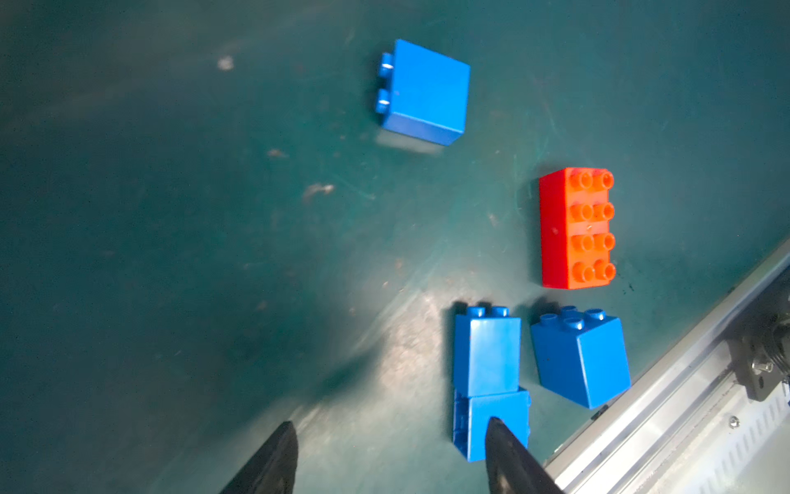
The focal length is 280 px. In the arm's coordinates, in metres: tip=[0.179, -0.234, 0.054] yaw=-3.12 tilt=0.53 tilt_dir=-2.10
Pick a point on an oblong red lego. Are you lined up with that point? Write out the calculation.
Oblong red lego: at (575, 229)
Spot straight below the gripper: (359, 366)
Error right in the picture: about 0.121 m
Error up in the picture: about 0.066 m
Picture right, in the arm's axes = (cos(yaw), sin(yaw)) = (cos(-3.12), sin(-3.12)) = (-1.000, -0.022)
Picture up, in the arm's axes = (-sin(yaw), cos(yaw)) = (0.022, -1.000)
Move = error right * picture right + error up * picture up = 0.121 * (-1.000, -0.022) + 0.066 * (0.022, -1.000) = (-0.120, -0.069) m
Goal = tip + move = (0.179, -0.234) + (-0.120, -0.069) = (0.059, -0.303) m
Distance to move = sqrt((-0.120)^2 + (-0.069)^2) = 0.138 m
Lined up (within 0.02 m)? 0.138 >= 0.02, so no
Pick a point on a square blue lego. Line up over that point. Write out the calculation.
Square blue lego: at (423, 94)
Spot straight below the gripper: (359, 366)
Error right in the picture: about 0.027 m
Error up in the picture: about 0.122 m
Picture right, in the arm's axes = (cos(yaw), sin(yaw)) = (cos(-3.12), sin(-3.12)) = (-1.000, -0.022)
Picture up, in the arm's axes = (-sin(yaw), cos(yaw)) = (0.022, -1.000)
Move = error right * picture right + error up * picture up = 0.027 * (-1.000, -0.022) + 0.122 * (0.022, -1.000) = (-0.024, -0.123) m
Goal = tip + move = (0.179, -0.234) + (-0.024, -0.123) = (0.155, -0.357) m
Distance to move = sqrt((-0.024)^2 + (-0.123)^2) = 0.125 m
Lined up already (within 0.02 m)? 0.125 >= 0.02, so no
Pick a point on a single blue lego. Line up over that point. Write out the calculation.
Single blue lego: at (581, 363)
Spot straight below the gripper: (359, 366)
Error right in the picture: about 0.113 m
Error up in the picture: about -0.001 m
Picture right, in the arm's axes = (cos(yaw), sin(yaw)) = (cos(-3.12), sin(-3.12)) = (-1.000, -0.022)
Picture up, in the arm's axes = (-sin(yaw), cos(yaw)) = (0.022, -1.000)
Move = error right * picture right + error up * picture up = 0.113 * (-1.000, -0.022) + (-0.001) * (0.022, -1.000) = (-0.113, -0.001) m
Goal = tip + move = (0.179, -0.234) + (-0.113, -0.001) = (0.066, -0.235) m
Distance to move = sqrt((-0.113)^2 + (-0.001)^2) = 0.113 m
Lined up already (within 0.02 m)? 0.113 >= 0.02, so no
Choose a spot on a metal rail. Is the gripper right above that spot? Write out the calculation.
Metal rail: at (684, 385)
Spot straight below the gripper: (359, 366)
Error right in the picture: about 0.259 m
Error up in the picture: about -0.045 m
Picture right, in the arm's axes = (cos(yaw), sin(yaw)) = (cos(-3.12), sin(-3.12)) = (-1.000, -0.022)
Picture up, in the arm's axes = (-sin(yaw), cos(yaw)) = (0.022, -1.000)
Move = error right * picture right + error up * picture up = 0.259 * (-1.000, -0.022) + (-0.045) * (0.022, -1.000) = (-0.260, 0.039) m
Goal = tip + move = (0.179, -0.234) + (-0.260, 0.039) = (-0.081, -0.195) m
Distance to move = sqrt((-0.260)^2 + 0.039^2) = 0.263 m
Lined up (within 0.02 m)? 0.263 >= 0.02, so no
